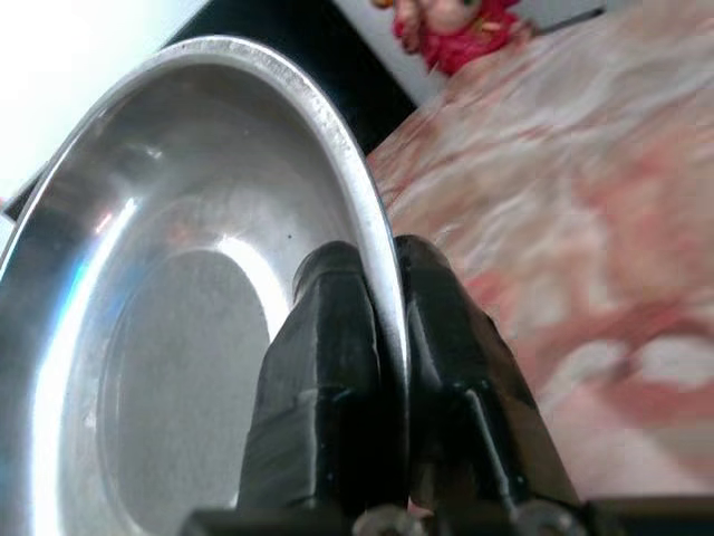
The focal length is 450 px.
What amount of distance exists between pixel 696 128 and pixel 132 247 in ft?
1.126

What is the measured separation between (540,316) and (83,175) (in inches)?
10.00

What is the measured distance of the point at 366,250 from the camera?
0.075 metres

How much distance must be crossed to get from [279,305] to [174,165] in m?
0.072

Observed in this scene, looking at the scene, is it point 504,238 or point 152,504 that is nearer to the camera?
point 152,504

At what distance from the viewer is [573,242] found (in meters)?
0.306

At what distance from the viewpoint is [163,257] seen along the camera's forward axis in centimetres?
16.7

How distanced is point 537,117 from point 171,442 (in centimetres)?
47.3

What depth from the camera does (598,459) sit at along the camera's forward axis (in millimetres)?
194

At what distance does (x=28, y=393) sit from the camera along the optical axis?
179mm

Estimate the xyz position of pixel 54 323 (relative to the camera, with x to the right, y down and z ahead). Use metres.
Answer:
(-0.126, 0.025, 0.186)

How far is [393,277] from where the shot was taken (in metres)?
0.071

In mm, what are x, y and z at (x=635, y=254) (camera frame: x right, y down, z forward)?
(161, -5, 261)

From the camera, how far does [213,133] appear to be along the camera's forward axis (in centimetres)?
14.3

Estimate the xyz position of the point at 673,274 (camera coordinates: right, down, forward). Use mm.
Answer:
(164, 6, 233)

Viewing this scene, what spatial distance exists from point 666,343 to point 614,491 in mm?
73

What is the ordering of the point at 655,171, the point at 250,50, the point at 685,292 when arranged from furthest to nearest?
the point at 655,171
the point at 685,292
the point at 250,50

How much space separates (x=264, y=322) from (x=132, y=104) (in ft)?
0.288

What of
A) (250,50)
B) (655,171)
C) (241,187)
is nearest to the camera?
(250,50)

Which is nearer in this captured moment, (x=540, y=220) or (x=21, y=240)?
(x=21, y=240)

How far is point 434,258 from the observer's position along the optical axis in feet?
0.258

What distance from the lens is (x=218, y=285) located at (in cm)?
14.3
